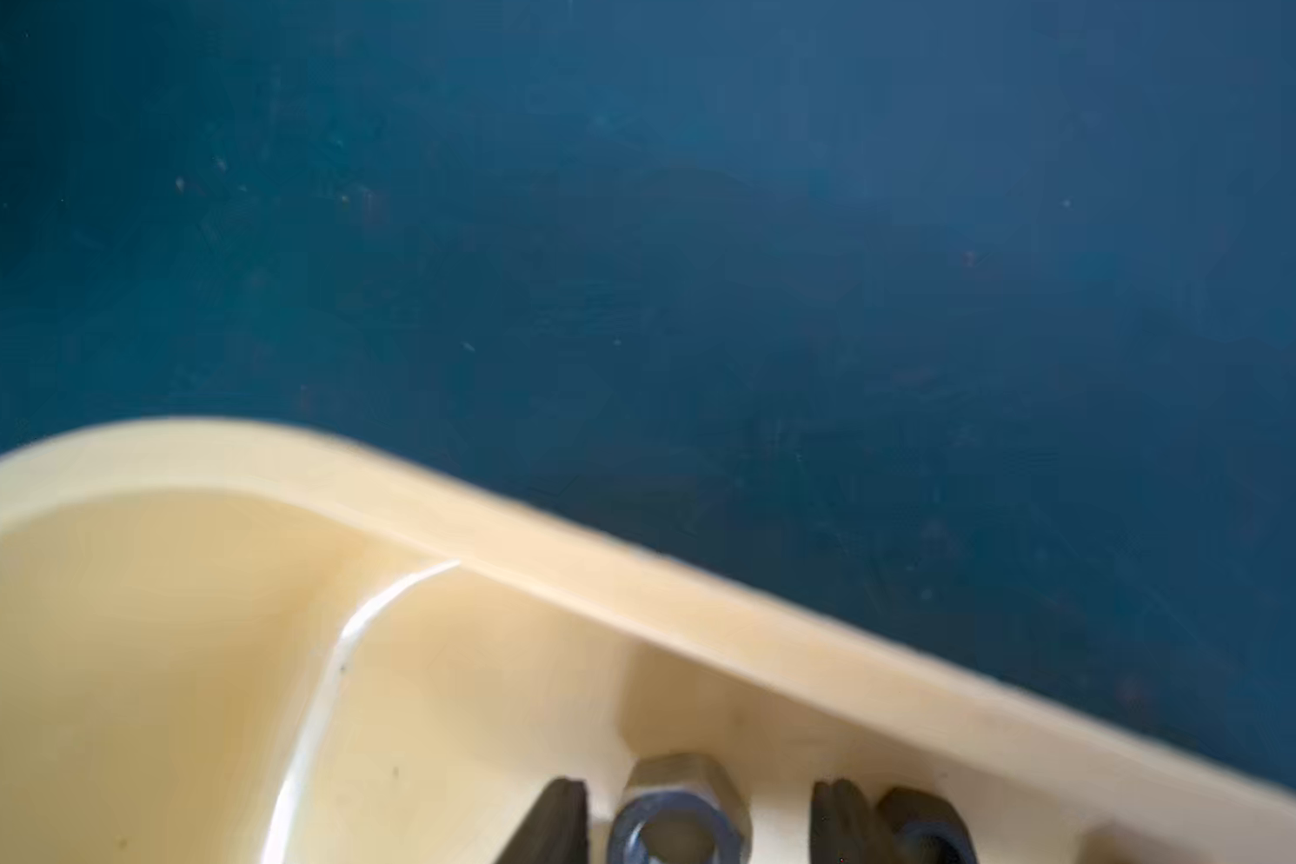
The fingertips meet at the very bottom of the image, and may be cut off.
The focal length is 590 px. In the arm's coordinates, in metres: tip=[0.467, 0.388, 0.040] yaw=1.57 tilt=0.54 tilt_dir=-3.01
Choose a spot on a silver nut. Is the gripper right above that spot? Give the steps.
Silver nut: at (679, 845)
Going straight down, the gripper lands at: (683, 809)
Error right in the picture ~ -0.002 m
Error up in the picture ~ -0.009 m
Picture right, in the arm's axes = (cos(yaw), sin(yaw)) = (cos(1.57), sin(1.57)) = (0.001, 1.000)
Picture up, in the arm's axes = (-sin(yaw), cos(yaw)) = (-1.000, 0.001)
Move = error right * picture right + error up * picture up = -0.002 * (0.001, 1.000) + (-0.009) * (-1.000, 0.001) = (0.009, -0.002) m
New position = tip + move = (0.467, 0.388) + (0.009, -0.002) = (0.476, 0.386) m
Length of the move = sqrt(0.009**2 + (-0.002)**2) = 0.009 m
Lined up (within 0.02 m)? 0.009 < 0.02, so yes
